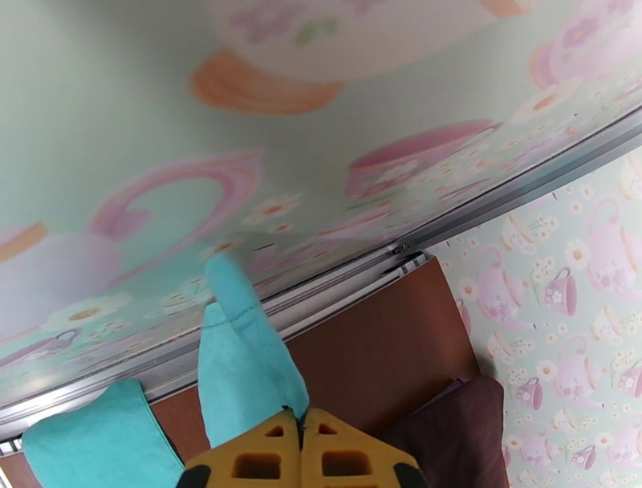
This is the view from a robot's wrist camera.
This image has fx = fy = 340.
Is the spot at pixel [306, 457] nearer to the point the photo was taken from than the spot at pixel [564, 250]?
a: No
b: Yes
b
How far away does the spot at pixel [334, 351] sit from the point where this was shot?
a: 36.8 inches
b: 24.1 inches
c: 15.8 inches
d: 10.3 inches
c
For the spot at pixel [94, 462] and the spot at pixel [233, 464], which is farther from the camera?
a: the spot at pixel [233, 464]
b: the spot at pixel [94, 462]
b
